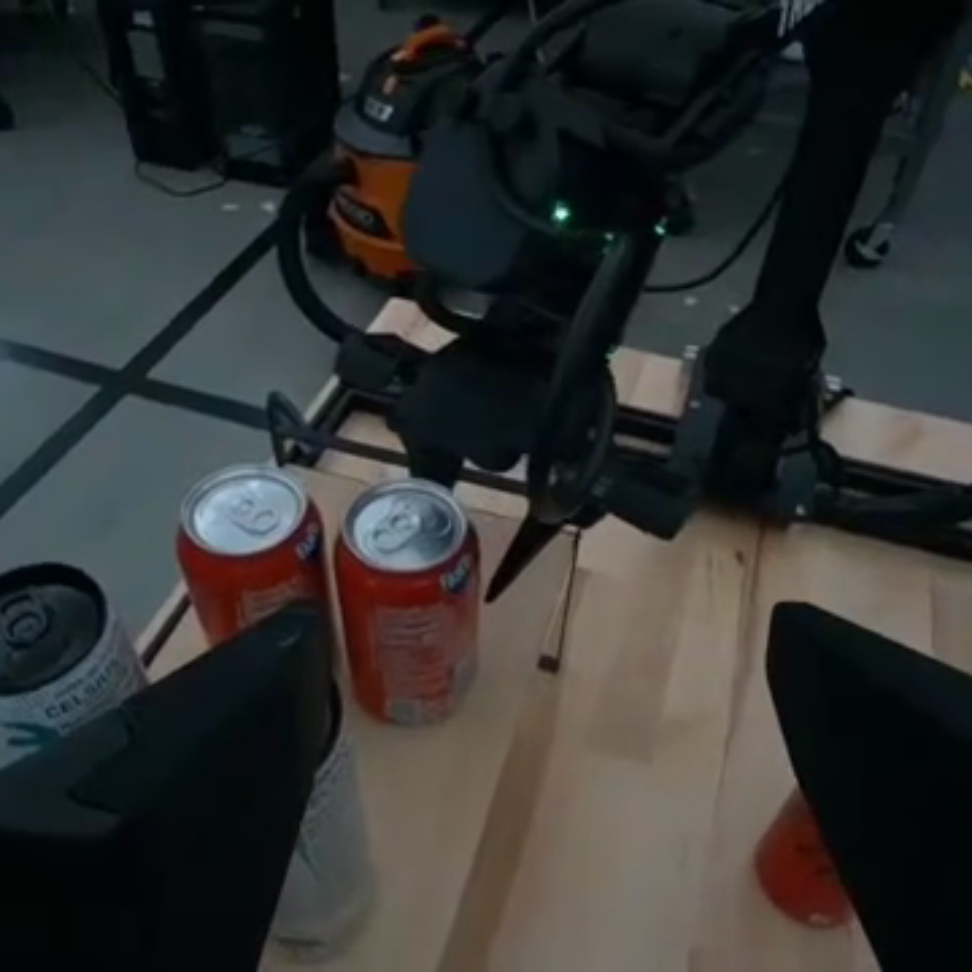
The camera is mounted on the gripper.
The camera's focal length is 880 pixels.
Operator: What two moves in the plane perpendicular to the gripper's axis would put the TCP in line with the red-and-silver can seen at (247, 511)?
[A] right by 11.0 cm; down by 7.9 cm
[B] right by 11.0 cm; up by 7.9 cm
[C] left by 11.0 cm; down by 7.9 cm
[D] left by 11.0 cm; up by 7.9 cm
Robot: C
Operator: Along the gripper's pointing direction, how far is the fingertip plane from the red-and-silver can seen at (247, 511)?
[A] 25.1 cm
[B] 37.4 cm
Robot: A
